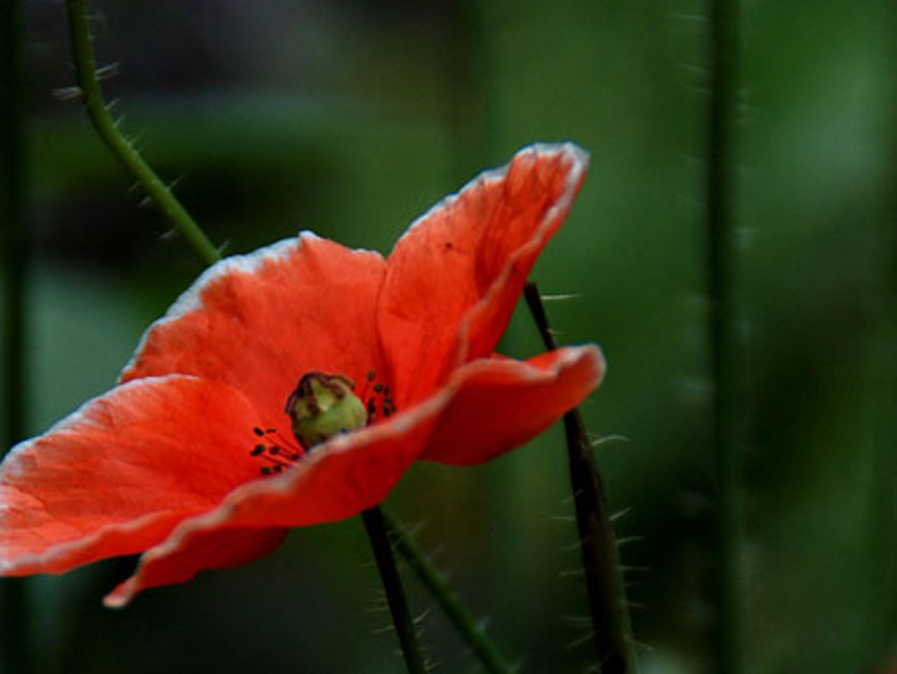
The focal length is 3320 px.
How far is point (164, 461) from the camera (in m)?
0.31
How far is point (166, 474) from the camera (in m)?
0.31
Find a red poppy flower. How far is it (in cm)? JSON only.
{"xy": [298, 395], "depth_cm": 30.7}
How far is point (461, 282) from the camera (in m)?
0.30
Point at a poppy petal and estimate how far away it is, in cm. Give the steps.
Pixel: (290, 500)
Edge pixels: (107, 597), (449, 395)
Span in pixels = √((449 - 107)² + (597 - 395)²) = 397 px
Real span ≈ 3.3 cm
Distance from the camera = focal length × real span / span in pixels = 3320 × 3.3 / 397 = 27.6 cm
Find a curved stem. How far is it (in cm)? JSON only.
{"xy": [12, 622], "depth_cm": 41.2}
